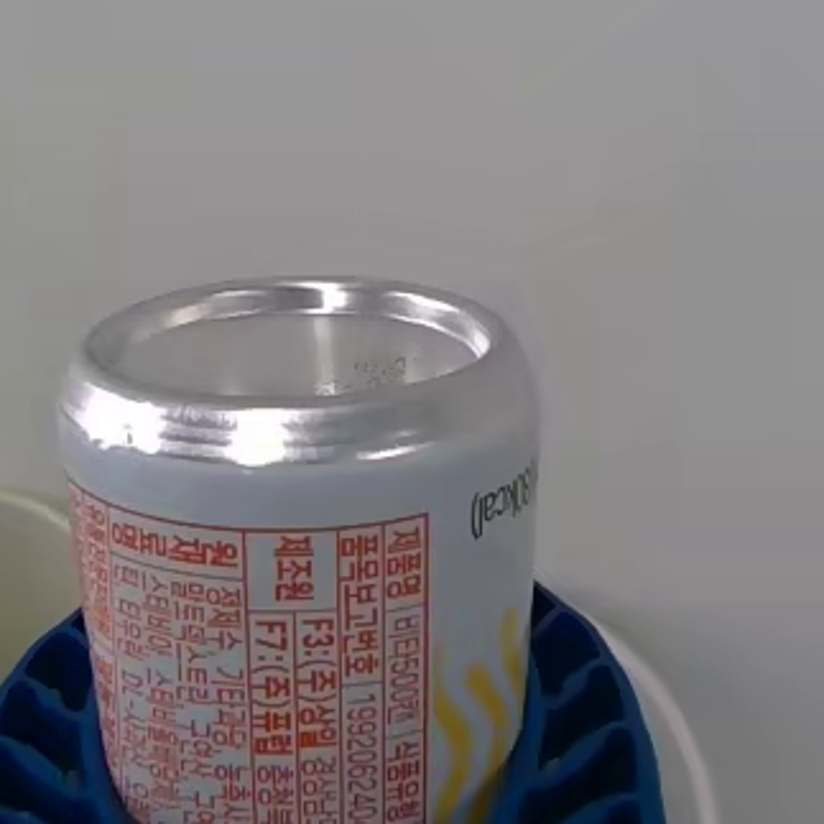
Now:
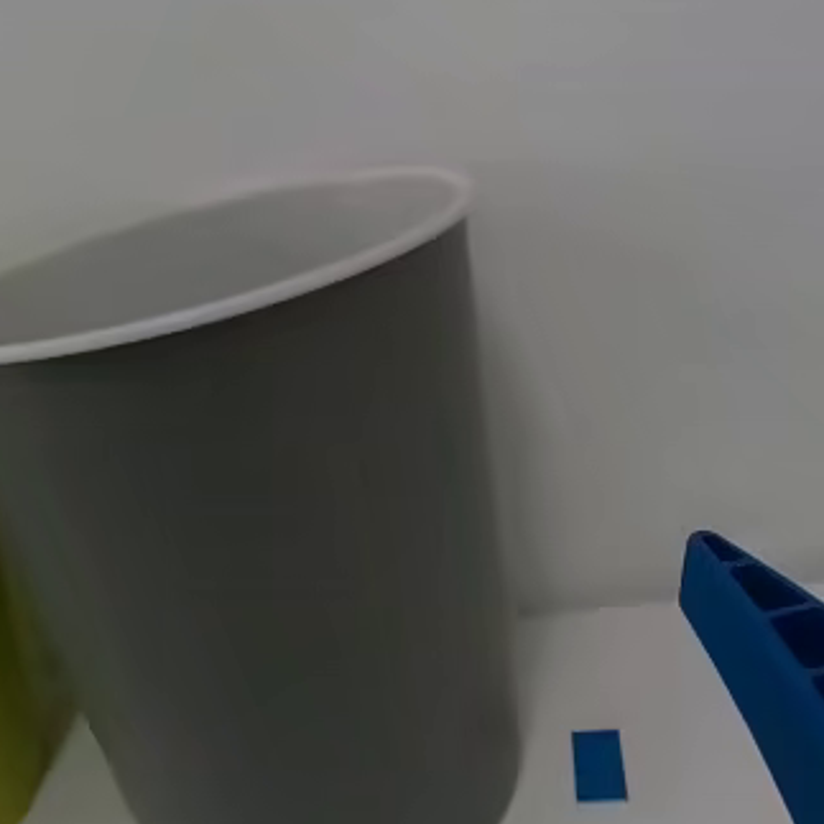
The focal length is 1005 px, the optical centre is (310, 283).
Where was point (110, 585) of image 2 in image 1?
out of view
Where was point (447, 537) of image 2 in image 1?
out of view
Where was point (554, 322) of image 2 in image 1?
[757, 796]
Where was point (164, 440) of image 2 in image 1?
out of view
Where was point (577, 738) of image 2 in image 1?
out of view
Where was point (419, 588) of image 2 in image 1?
out of view
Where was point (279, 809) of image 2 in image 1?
out of view
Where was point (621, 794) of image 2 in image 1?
out of view
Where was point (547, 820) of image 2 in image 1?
out of view
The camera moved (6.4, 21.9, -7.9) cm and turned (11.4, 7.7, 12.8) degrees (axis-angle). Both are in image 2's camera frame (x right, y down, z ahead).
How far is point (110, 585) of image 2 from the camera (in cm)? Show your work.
Same point in image 1: out of view, so can't triangulate
Estimated depth ~ 30.3 cm
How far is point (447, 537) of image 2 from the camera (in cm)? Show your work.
Same point in image 1: out of view, so can't triangulate
Estimated depth ~ 32.7 cm
